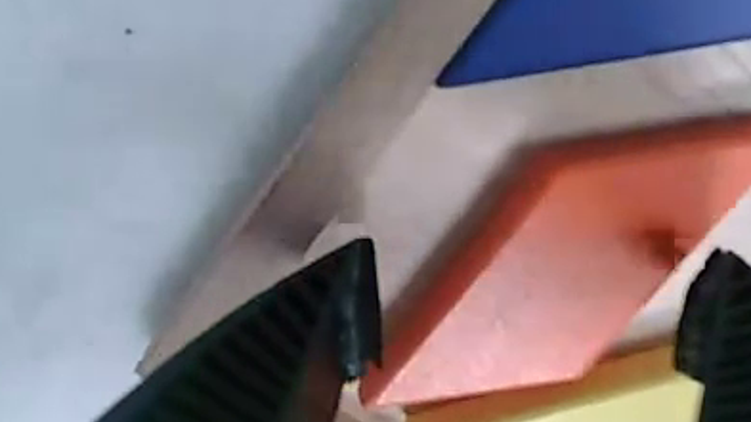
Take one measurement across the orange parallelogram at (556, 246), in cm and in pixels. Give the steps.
Physical size ≈ 3.0 cm
Edges: (499, 194), (633, 316)
Size in pixels = sqrt((633 - 499)^2 + (316 - 194)^2) = 181 px
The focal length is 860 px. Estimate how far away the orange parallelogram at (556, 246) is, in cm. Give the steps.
Depth = focal length * physical size / size in pixels = 860 * 3.0 / 181 = 14.3 cm
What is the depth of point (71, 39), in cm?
12.9
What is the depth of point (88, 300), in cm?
14.0
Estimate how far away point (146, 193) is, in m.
0.136
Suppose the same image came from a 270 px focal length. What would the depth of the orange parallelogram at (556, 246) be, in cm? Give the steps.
Depth = focal length * physical size / size in pixels = 270 * 3.0 / 181 = 4.5 cm
